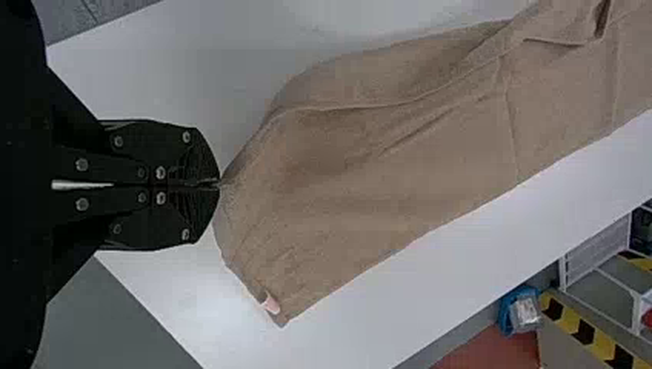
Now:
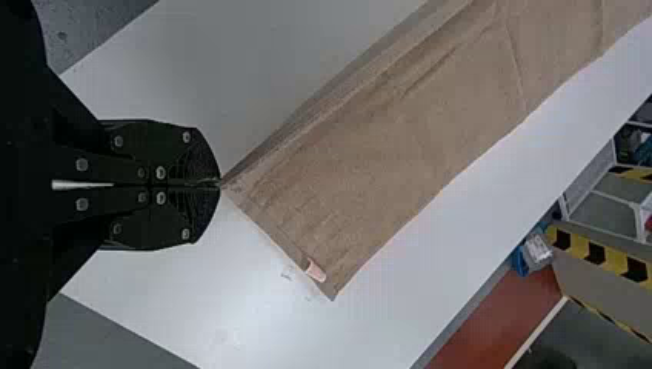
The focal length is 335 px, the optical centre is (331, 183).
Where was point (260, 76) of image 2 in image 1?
[291, 68]
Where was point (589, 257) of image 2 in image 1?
[577, 335]
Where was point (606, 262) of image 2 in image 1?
[593, 344]
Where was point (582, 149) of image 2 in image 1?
[588, 221]
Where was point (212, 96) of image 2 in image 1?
[243, 75]
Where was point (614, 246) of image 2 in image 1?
[605, 331]
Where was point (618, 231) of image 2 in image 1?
[614, 316]
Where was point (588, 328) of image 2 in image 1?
out of view
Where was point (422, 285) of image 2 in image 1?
[395, 309]
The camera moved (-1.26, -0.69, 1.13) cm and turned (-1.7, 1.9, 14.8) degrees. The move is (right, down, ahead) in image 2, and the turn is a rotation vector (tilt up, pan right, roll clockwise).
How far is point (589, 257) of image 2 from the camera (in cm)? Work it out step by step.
Same point in image 1: (577, 335)
Lens distortion: small
Without the rotation = (577, 335) rotated by (1.7, -1.9, -14.8) degrees = (586, 256)
Shift in x = 586 - 589 = -3 px, too small to triangulate
Depth: about 197.9 cm
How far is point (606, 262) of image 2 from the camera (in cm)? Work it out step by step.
Same point in image 1: (593, 344)
Lens distortion: small
Without the rotation = (593, 344) rotated by (1.7, -1.9, -14.8) degrees = (603, 260)
Shift in x = 603 - 606 = -3 px, too small to triangulate
Depth: about 190.5 cm
